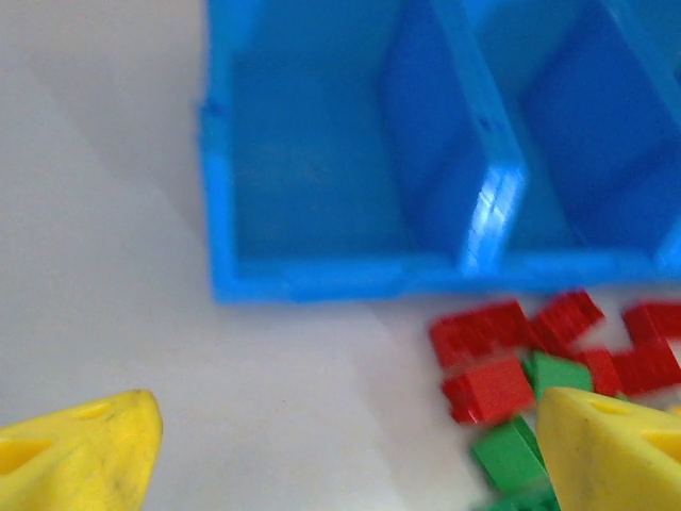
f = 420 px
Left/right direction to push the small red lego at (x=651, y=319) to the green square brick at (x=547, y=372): left.
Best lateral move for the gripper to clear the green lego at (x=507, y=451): left.
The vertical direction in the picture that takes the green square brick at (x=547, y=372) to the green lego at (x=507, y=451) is down.
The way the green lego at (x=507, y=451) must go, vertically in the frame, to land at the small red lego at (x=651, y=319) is up.
